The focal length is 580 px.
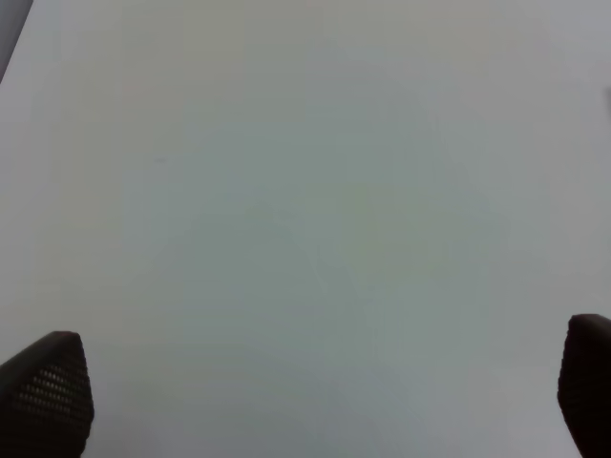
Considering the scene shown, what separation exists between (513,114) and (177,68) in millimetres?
292

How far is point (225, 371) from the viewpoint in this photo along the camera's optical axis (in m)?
0.370

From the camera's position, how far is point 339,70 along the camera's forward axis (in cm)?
51.8

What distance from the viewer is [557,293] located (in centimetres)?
40.1

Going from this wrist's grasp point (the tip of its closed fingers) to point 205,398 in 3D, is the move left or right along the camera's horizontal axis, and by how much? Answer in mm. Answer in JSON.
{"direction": "left", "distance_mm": 67}

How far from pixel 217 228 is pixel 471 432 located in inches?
8.63

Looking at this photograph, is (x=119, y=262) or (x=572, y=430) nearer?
(x=572, y=430)

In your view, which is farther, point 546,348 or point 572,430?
point 546,348

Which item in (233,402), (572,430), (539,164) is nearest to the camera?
(572,430)

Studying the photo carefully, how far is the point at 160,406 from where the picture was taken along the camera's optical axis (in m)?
0.358

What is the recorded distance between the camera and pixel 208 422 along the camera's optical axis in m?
0.353

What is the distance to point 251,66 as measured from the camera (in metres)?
0.521

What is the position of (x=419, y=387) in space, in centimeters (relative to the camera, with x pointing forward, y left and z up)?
(36.4, -6.9, -9.8)

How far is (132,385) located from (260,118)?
0.236 meters

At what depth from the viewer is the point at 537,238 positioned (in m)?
0.424

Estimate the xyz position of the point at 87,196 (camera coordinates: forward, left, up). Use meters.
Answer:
(0.443, 0.167, 0.026)

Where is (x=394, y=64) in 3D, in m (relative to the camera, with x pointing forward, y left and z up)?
(0.522, -0.077, 0.148)

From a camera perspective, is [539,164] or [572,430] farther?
[539,164]

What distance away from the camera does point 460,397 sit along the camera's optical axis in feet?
1.186

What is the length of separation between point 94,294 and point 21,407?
1.054ft

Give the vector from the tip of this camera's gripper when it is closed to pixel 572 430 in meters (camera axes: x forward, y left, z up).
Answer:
(-0.003, -0.049, -0.012)

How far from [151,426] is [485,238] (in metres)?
0.260

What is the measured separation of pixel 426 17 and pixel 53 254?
39.2cm

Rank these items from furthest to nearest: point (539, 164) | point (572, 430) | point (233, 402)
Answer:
point (539, 164)
point (233, 402)
point (572, 430)

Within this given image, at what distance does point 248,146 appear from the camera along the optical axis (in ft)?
1.546

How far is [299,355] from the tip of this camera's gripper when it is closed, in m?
0.261

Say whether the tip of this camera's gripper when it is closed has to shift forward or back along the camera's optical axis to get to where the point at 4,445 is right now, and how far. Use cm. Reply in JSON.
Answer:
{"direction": "back", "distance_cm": 2.9}
